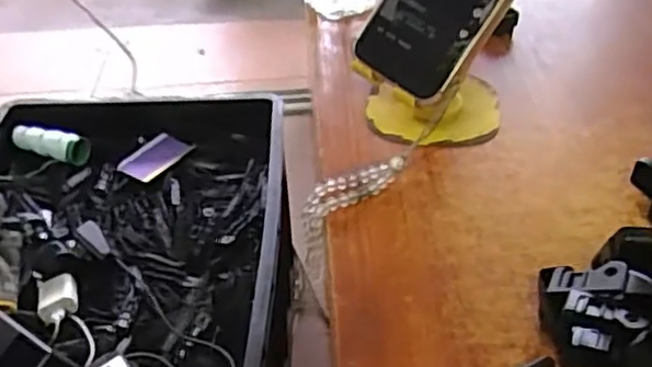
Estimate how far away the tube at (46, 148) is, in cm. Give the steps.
Edge pixels: (11, 132), (90, 153)
Actual size: about 11.6 cm
Size in pixels = sqrt((90 - 11)^2 + (153 - 132)^2) = 82 px
Focal length: about 720 px
Depth = focal length * actual size / size in pixels = 720 * 11.6 / 82 = 101.9 cm
